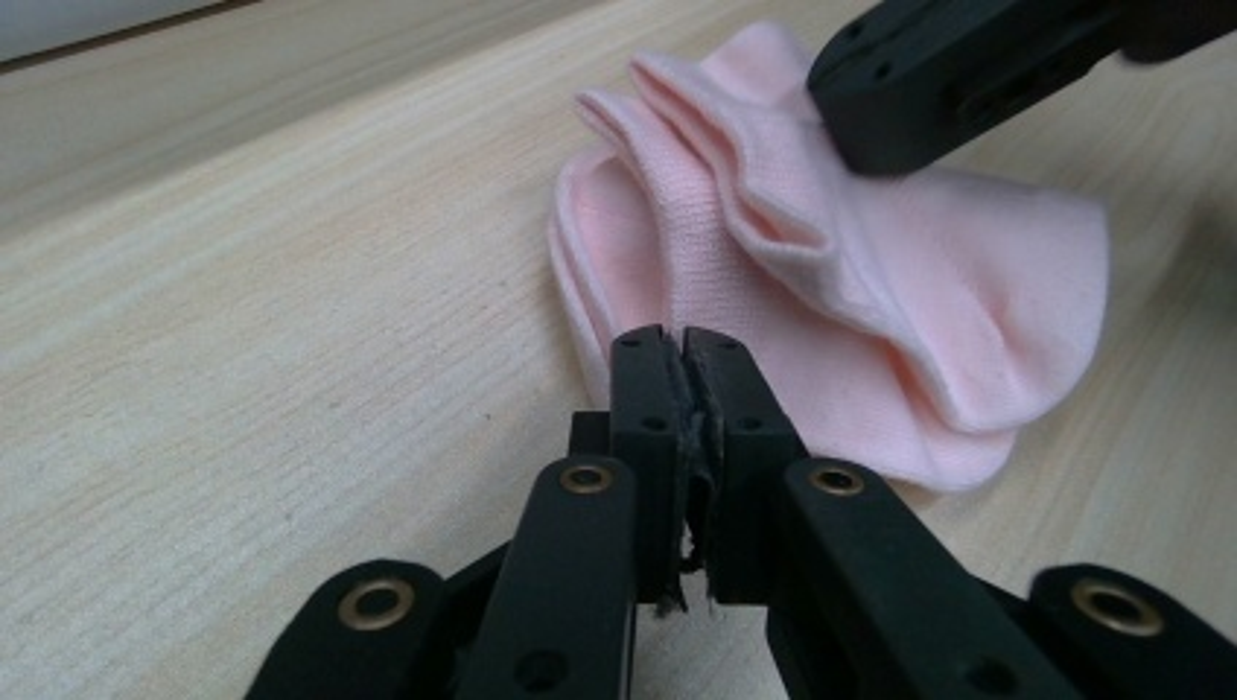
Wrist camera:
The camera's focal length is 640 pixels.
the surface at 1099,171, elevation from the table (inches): 0.0
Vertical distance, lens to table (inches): 4.1
